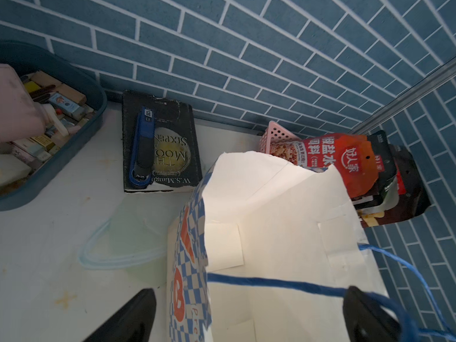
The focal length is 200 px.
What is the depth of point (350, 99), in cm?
61.0
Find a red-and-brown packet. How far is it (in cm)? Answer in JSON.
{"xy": [343, 150], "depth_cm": 47.8}
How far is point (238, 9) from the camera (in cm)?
32.6
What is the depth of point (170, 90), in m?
0.444
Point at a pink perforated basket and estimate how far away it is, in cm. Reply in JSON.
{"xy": [277, 134], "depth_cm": 57.1}
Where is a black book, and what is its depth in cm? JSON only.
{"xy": [160, 149], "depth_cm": 40.9}
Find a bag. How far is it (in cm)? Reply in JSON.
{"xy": [269, 220], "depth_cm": 35.5}
